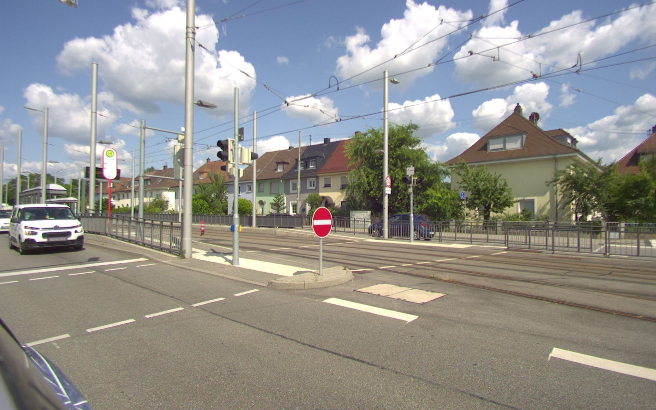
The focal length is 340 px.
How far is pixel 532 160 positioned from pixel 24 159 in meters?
47.0

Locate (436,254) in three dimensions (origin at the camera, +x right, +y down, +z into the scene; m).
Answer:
(3.89, 1.68, 11.73)

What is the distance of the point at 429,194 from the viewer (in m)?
28.4

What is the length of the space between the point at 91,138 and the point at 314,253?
13.8 metres

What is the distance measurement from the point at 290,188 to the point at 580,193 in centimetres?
3127

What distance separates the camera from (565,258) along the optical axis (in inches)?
422

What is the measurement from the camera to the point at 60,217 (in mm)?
14296

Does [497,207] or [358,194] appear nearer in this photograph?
[497,207]

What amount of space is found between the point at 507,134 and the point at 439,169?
22.5 ft

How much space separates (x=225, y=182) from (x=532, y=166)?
154ft

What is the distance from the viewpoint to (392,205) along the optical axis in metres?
30.8

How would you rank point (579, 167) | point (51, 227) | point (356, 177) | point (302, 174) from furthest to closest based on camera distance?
point (302, 174) > point (356, 177) > point (579, 167) > point (51, 227)

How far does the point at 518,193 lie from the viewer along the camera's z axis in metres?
28.7

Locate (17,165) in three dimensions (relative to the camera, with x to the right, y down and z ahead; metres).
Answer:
(-29.68, -3.58, 33.11)

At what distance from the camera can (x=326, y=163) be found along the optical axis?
43.7 meters

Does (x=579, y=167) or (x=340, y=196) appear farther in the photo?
(x=340, y=196)

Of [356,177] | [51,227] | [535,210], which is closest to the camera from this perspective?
[51,227]

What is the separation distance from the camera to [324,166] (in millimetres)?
43357

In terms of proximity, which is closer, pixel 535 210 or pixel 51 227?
pixel 51 227

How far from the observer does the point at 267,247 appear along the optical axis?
1380 centimetres

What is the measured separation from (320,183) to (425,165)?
1556 centimetres

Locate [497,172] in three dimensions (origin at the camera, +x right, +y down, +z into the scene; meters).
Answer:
(15.33, -2.71, 29.97)

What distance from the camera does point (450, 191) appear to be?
92.1 feet
